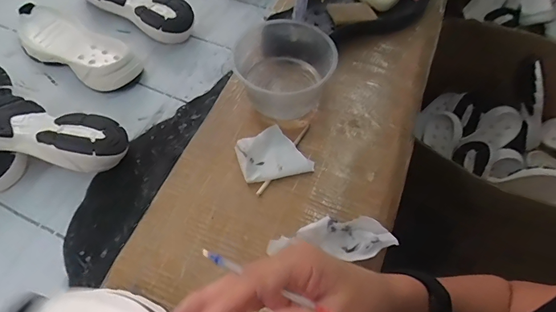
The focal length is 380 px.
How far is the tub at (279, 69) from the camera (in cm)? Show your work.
Edges: (233, 62), (337, 62)
Real size ~ 14.3 cm
Size in the image = 337 - 233 = 104 px
Depth = focal length * real size / size in the image = 380 * 14.3 / 104 = 52.2 cm
